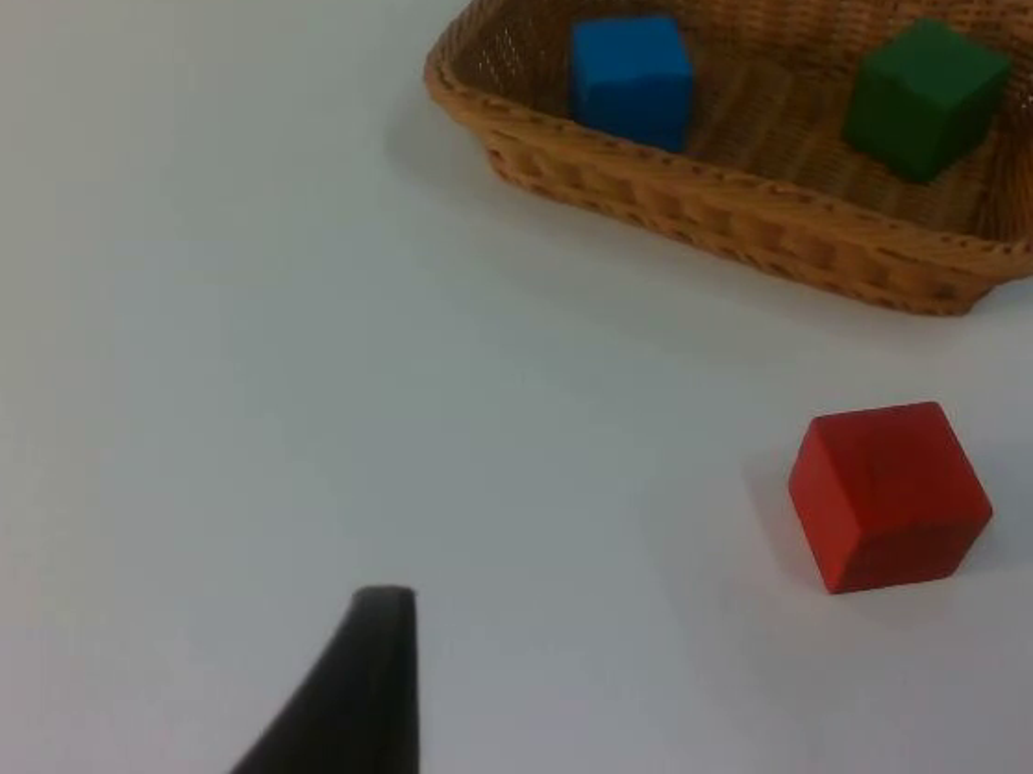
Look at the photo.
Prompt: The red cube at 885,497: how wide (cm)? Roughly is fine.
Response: around 7 centimeters

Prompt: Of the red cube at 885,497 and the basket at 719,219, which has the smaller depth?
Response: the red cube

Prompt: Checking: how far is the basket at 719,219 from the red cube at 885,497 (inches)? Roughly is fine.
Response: around 6 inches

